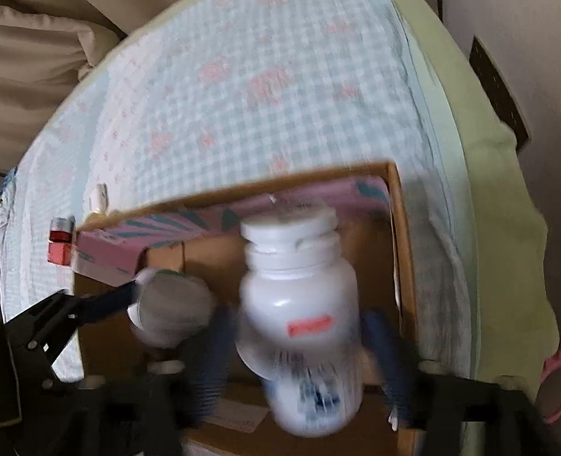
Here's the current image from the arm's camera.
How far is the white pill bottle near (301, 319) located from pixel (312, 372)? 2.3 centimetres.
